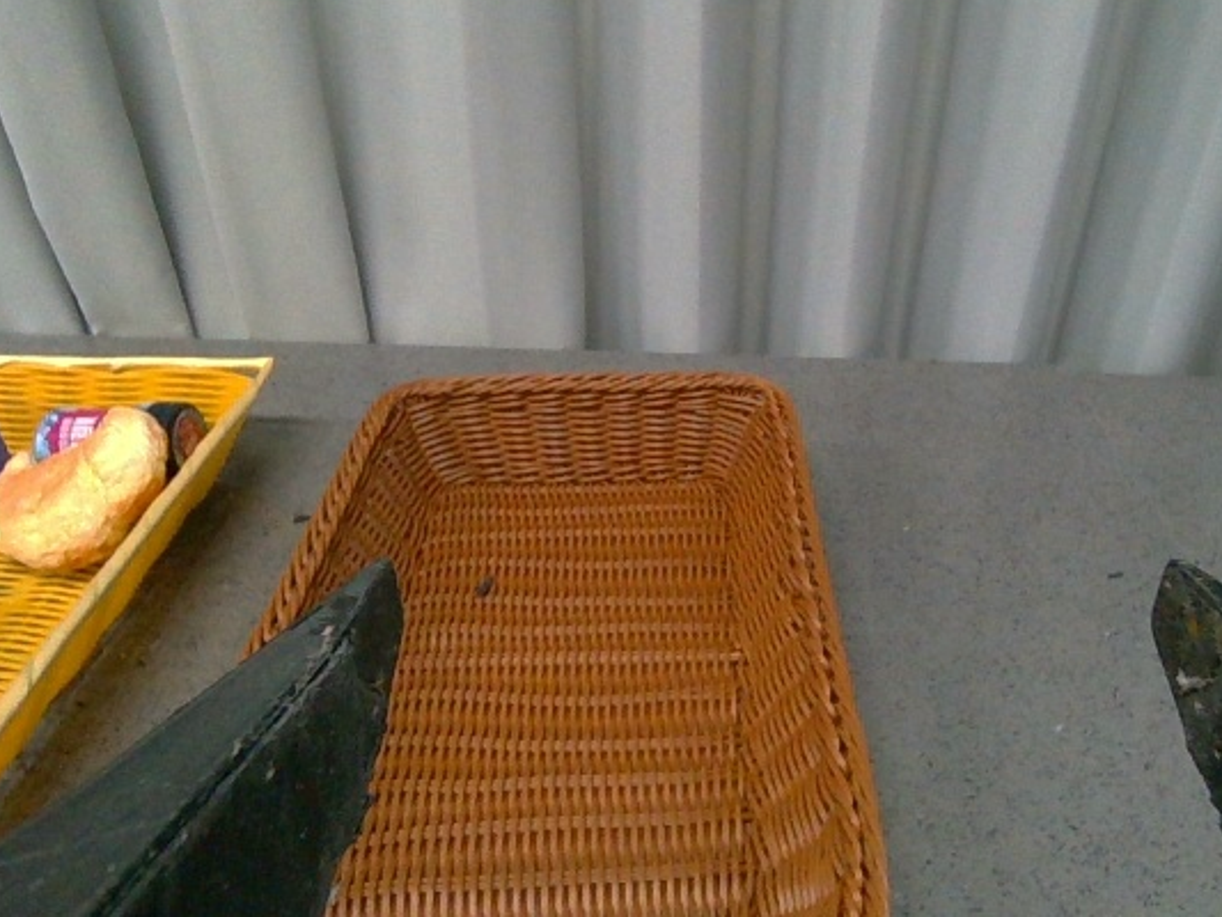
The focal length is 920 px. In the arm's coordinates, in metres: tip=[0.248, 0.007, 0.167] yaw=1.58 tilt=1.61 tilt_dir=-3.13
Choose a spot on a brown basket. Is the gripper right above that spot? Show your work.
Brown basket: at (624, 727)
Where the gripper would land: below the picture
Offset right in the picture ≈ -0.039 m
Offset up in the picture ≈ 0.204 m
Picture right, in the arm's axes = (cos(yaw), sin(yaw)) = (cos(1.58), sin(1.58)) = (-0.009, 1.000)
Picture up, in the arm's axes = (-sin(yaw), cos(yaw)) = (-1.000, -0.009)
Move = offset right · picture right + offset up · picture up = -0.039 · (-0.009, 1.000) + 0.204 · (-1.000, -0.009) = (-0.204, -0.041) m
New position = tip + move = (0.248, 0.007) + (-0.204, -0.041) = (0.044, -0.034) m
Length of the move = √((-0.204)² + (-0.041)²) = 0.208 m
Lined up (within 0.02 m)? 0.208 ≥ 0.02, so no
